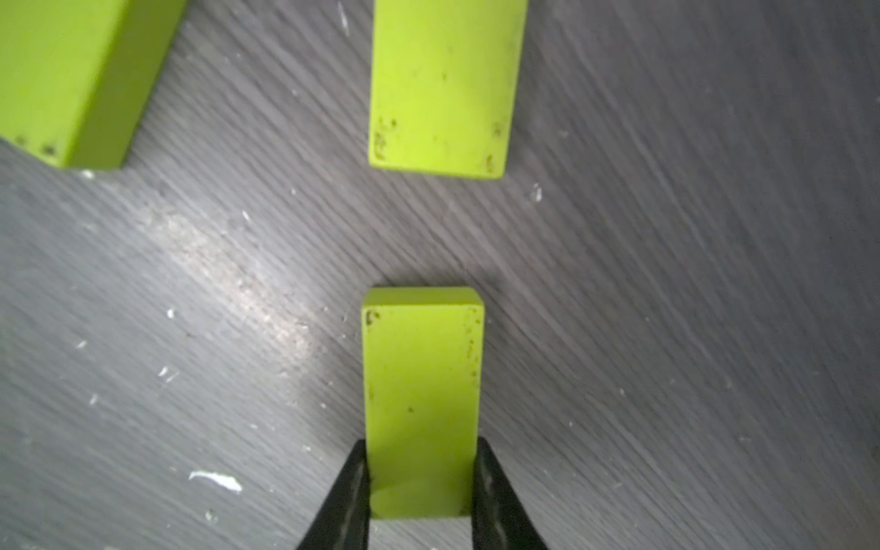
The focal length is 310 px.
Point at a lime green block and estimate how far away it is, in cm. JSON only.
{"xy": [423, 325], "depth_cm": 7.1}
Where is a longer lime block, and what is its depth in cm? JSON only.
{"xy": [80, 50], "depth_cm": 5.6}
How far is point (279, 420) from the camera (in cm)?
9.4
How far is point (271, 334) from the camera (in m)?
0.087
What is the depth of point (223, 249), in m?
0.081
